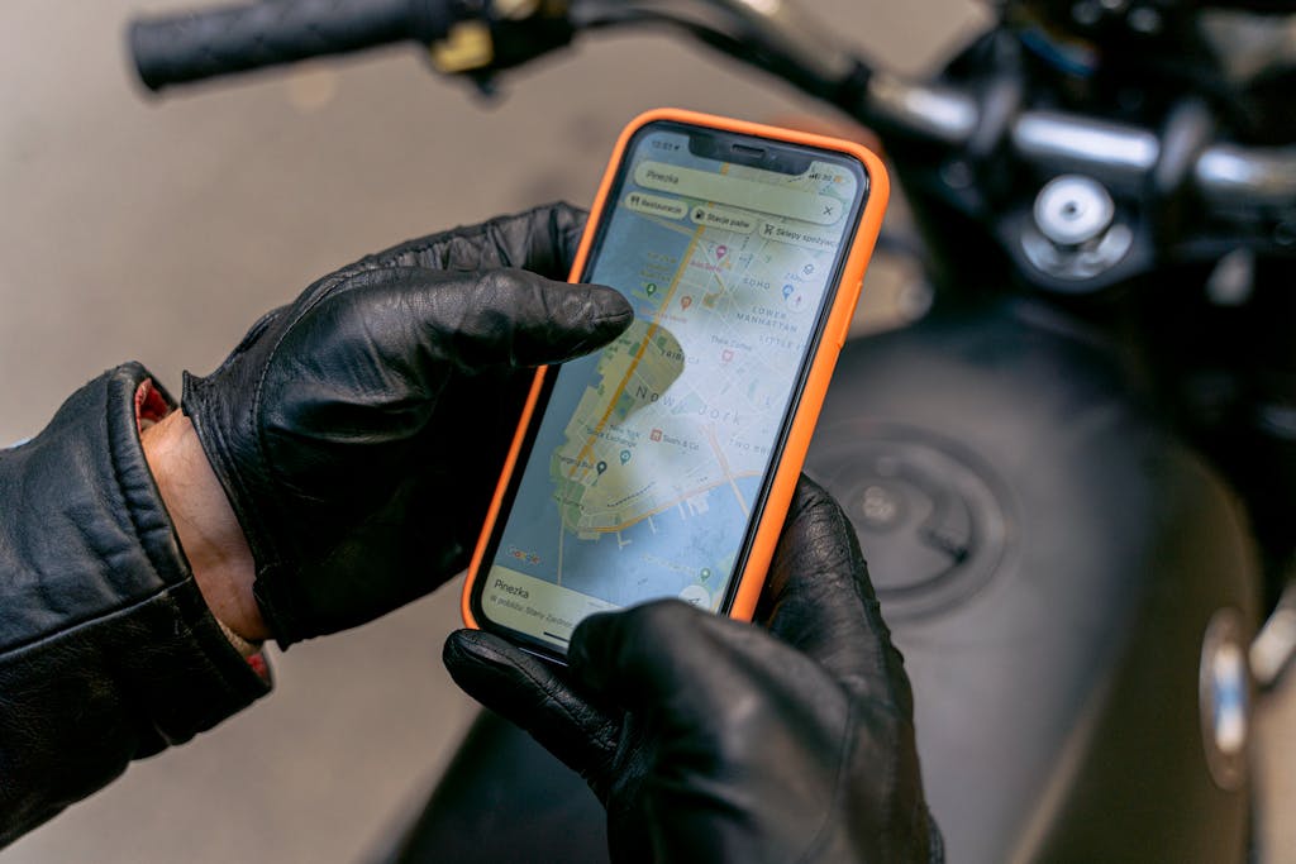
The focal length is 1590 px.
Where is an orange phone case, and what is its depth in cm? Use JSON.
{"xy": [815, 372], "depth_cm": 43.9}
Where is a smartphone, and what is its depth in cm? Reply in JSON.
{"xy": [681, 377], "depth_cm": 45.3}
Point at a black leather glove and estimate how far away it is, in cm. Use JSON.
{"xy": [389, 411], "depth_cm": 44.1}
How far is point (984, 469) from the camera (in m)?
0.524
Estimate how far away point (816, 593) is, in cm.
41.9
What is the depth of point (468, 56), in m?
0.513
